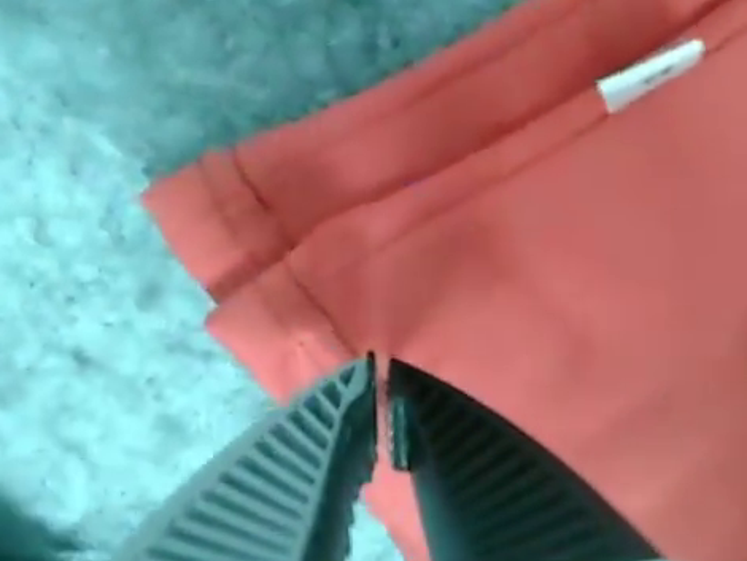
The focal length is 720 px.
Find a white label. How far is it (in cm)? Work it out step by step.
Location: (652, 73)
Edge pixels: (602, 99), (704, 48)
Size in the image = sqrt((704 - 602)**2 + (99 - 48)**2) = 114 px
Physical size ~ 2.1 cm
Depth = focal length * physical size / size in the image = 720 * 2.1 / 114 = 13.3 cm
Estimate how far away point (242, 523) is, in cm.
9.0
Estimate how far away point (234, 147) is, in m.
0.14
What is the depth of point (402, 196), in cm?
14.4
